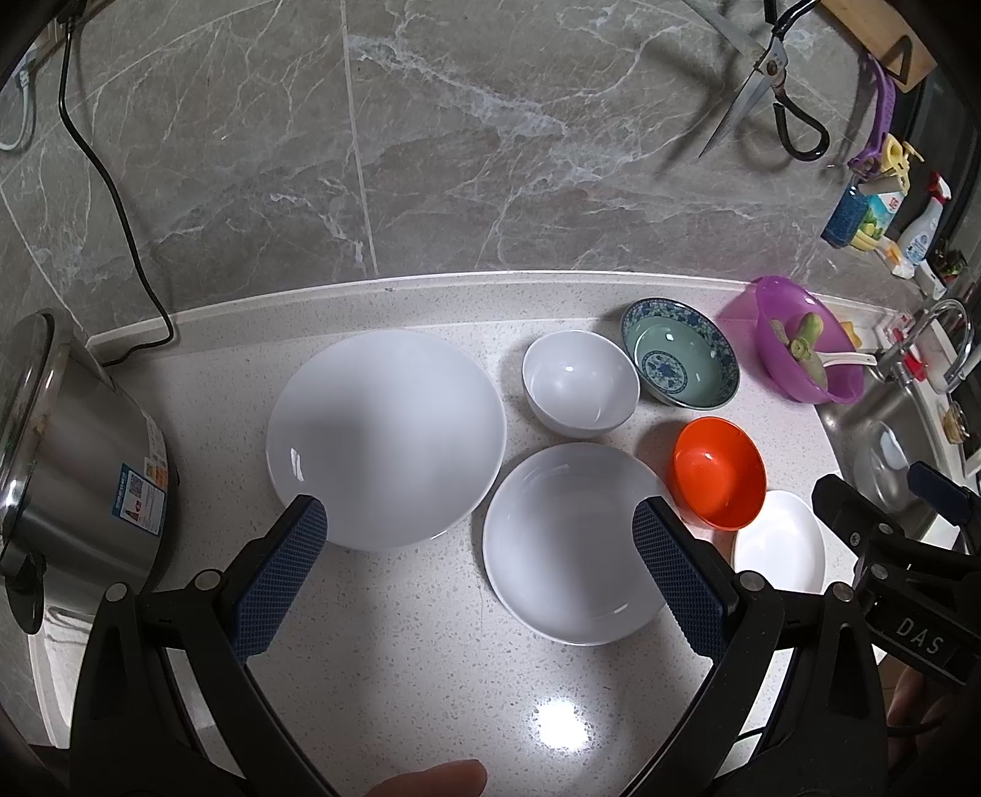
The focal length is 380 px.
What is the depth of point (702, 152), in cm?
24.9
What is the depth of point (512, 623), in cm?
25.3
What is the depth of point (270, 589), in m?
0.07
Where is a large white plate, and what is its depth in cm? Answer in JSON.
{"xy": [390, 427], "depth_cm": 34.1}
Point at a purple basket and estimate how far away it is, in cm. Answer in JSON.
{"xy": [782, 300], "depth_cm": 39.2}
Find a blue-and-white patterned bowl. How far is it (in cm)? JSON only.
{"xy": [682, 358], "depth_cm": 38.7}
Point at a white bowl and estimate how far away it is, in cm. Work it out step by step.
Position in the image: (580, 383)
Edge pixels: (526, 394), (635, 372)
Span in the image = sqrt((635 - 526)^2 + (394 - 372)^2) = 111 px
Actual span ≈ 10.7 cm
Distance = focal length * actual span / span in the image = 380 * 10.7 / 111 = 36.6 cm
